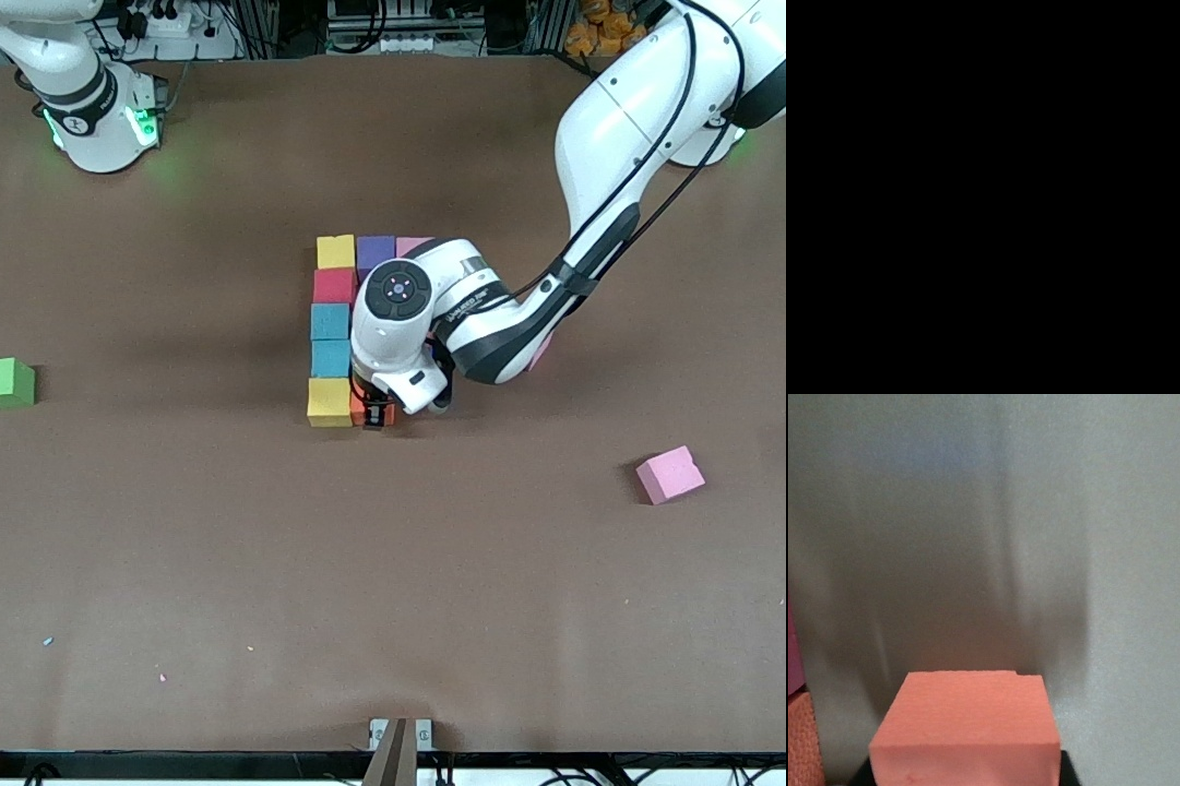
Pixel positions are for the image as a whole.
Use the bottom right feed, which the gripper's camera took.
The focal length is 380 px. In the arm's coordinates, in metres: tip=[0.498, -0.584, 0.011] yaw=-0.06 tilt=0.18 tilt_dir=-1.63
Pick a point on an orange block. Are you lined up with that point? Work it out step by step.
Orange block: at (968, 748)
Where the gripper would land: (970, 778)
Offset right in the picture ≈ 0.004 m
Offset up in the picture ≈ 0.040 m
Picture right, in the arm's axes = (cos(yaw), sin(yaw)) = (cos(-0.06), sin(-0.06)) = (0.998, -0.060)
Picture up, in the arm's axes = (-sin(yaw), cos(yaw)) = (0.060, 0.998)
Move = offset right × picture right + offset up × picture up = 0.004 × (0.998, -0.060) + 0.040 × (0.060, 0.998) = (0.006, 0.040) m
Target = tip + move = (0.498, -0.584) + (0.006, 0.040) = (0.504, -0.544) m
Length of the move = √(0.006² + 0.040²) = 0.040 m
Lined up (within 0.02 m)? 0.040 ≥ 0.02, so no
